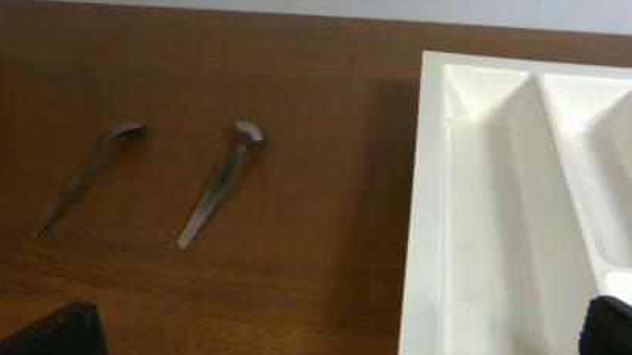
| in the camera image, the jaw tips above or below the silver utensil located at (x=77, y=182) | below |
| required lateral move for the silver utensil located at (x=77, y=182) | left |
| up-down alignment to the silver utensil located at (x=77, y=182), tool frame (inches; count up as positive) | -4.4 |
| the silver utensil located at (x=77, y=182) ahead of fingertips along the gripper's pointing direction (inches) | 9.6 |
